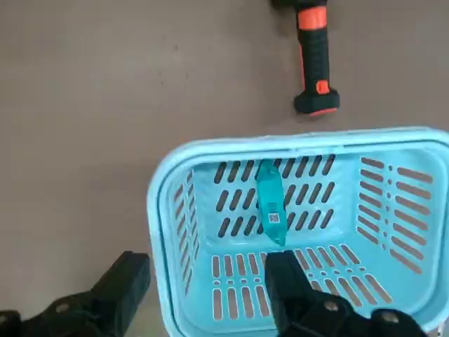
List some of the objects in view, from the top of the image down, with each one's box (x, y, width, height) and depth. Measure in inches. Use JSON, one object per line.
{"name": "black and orange tool", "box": [272, 0, 68, 116], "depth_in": 13.5}
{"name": "light blue plastic basket", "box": [147, 128, 302, 209], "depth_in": 16.5}
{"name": "teal utility knife", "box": [256, 160, 32, 86], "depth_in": 15.5}

